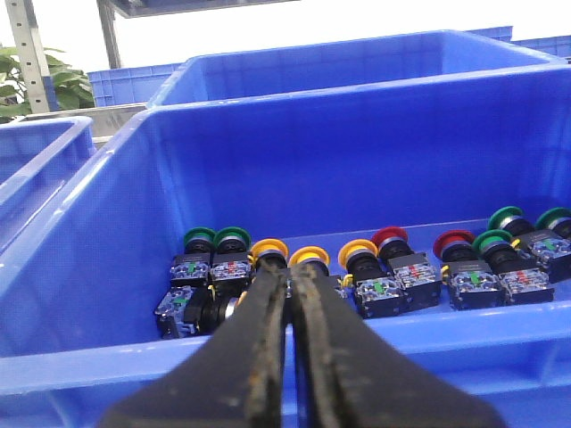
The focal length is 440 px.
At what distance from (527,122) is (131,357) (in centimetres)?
42.4

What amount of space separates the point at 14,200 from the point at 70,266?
0.251ft

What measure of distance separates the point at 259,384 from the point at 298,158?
1.247 feet

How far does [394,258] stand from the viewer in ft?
1.282

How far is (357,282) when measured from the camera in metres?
0.367

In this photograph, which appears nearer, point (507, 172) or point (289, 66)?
point (507, 172)

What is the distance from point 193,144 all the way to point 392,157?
196 millimetres

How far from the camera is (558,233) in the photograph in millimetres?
401

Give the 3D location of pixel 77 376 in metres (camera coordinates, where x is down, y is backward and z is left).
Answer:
(0.056, -0.138, 0.065)

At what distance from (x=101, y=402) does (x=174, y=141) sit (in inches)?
11.69

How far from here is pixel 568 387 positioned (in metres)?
0.160

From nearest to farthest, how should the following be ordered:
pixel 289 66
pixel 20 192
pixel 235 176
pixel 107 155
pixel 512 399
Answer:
pixel 512 399
pixel 20 192
pixel 107 155
pixel 235 176
pixel 289 66

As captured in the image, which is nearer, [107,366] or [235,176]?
[107,366]

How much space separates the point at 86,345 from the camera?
0.241 metres

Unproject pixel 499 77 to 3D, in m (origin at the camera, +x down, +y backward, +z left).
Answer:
(-0.110, -0.411, -0.197)

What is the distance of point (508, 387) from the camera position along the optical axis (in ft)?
0.515

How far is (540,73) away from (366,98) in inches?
6.39

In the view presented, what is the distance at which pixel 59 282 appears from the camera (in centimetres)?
22.3

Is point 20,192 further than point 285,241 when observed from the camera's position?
No

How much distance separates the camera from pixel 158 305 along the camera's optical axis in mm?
362

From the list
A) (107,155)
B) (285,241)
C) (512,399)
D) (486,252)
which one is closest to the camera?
(512,399)

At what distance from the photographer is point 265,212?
1.503ft

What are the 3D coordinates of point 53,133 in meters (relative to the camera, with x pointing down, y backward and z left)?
(-0.058, -0.412, 0.215)
